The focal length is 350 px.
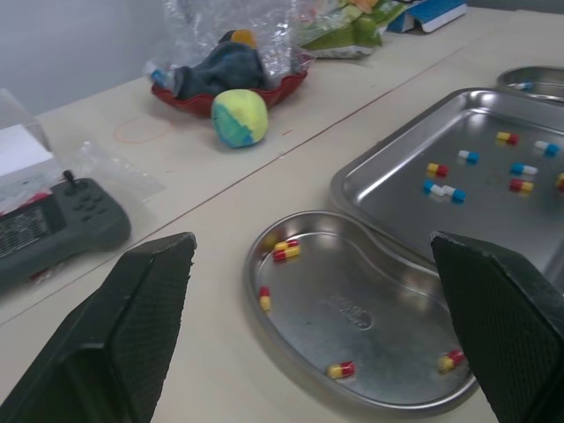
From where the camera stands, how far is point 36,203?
1.042ft

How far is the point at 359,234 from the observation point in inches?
11.26

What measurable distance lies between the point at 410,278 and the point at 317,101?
327 millimetres

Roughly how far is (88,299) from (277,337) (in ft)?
0.552

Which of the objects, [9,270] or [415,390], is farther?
[9,270]

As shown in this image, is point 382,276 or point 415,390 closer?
point 415,390

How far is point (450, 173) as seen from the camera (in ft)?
1.171

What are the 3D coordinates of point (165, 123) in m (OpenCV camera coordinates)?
(-0.173, -0.131, 0.500)

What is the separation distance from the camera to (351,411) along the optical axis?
19.4cm

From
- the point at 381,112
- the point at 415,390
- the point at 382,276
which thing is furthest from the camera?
the point at 381,112

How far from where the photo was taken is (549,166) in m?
0.348

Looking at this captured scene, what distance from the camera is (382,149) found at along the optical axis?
0.364 meters

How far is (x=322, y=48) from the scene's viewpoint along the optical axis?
593 millimetres

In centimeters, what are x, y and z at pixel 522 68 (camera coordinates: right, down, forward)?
(33.7, -20.6, 48.3)

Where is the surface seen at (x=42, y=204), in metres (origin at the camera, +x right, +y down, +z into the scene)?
(-0.222, -0.008, 0.313)

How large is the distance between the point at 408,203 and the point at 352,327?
0.144 meters

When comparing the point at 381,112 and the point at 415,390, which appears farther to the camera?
the point at 381,112

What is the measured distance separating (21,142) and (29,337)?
7.77 inches

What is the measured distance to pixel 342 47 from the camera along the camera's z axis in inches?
22.92

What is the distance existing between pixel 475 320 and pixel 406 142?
0.337 m

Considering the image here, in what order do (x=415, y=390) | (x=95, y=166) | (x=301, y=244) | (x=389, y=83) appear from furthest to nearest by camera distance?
(x=389, y=83)
(x=95, y=166)
(x=301, y=244)
(x=415, y=390)

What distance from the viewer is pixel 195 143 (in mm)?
449

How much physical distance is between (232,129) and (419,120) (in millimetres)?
218
